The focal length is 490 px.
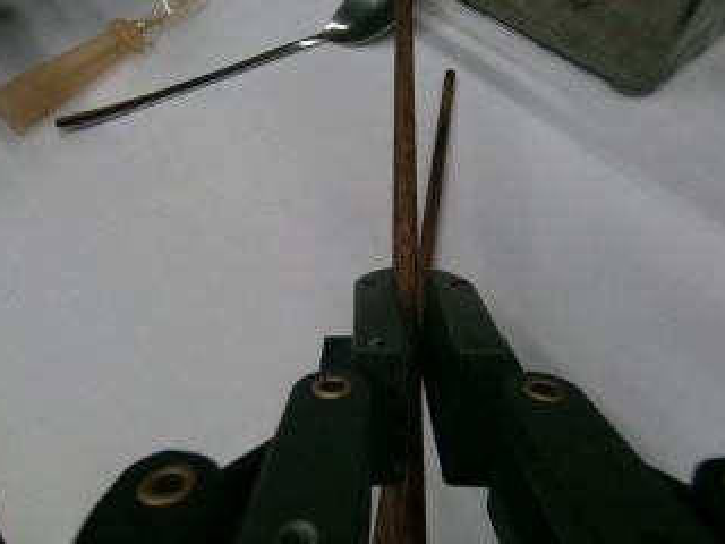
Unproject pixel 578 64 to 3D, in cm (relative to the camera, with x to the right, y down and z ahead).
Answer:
(8.8, -8.4, 19.9)

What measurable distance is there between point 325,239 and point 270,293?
0.03 meters

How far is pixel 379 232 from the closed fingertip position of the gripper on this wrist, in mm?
70

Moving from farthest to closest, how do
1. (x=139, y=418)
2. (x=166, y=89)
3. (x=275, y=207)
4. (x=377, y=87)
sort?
(x=166, y=89) → (x=377, y=87) → (x=275, y=207) → (x=139, y=418)

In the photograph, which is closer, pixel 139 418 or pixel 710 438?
pixel 710 438

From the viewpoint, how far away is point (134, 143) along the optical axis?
0.22m

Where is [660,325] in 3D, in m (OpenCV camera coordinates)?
(0.089, 0.016, 0.147)

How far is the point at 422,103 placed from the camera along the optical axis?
0.20m

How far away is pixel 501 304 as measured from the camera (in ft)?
0.52

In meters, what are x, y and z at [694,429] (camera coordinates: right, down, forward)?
(0.090, 0.043, 0.133)

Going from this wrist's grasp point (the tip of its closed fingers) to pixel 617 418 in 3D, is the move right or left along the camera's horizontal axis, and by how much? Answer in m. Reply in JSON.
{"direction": "right", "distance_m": 0.063}

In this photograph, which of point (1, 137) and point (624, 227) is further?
point (1, 137)

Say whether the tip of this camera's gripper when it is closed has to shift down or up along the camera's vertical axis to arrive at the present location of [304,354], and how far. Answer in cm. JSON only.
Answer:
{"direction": "down", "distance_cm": 1.8}

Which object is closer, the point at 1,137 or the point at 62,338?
the point at 62,338

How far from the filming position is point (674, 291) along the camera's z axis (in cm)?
15.1

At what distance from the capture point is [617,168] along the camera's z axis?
175 millimetres

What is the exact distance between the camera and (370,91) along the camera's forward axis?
213 mm

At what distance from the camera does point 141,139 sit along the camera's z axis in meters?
0.22

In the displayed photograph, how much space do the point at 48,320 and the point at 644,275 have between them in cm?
20.9

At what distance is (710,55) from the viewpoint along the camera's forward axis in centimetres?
19.3

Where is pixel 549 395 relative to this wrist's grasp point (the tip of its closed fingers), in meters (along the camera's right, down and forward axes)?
(0.018, 0.009, -0.044)

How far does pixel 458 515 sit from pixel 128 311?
132 millimetres

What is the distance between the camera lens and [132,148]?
21.9cm

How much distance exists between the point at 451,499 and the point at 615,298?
0.08m

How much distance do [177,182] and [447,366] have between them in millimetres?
165

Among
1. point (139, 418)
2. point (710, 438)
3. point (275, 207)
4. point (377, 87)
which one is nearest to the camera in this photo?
point (710, 438)
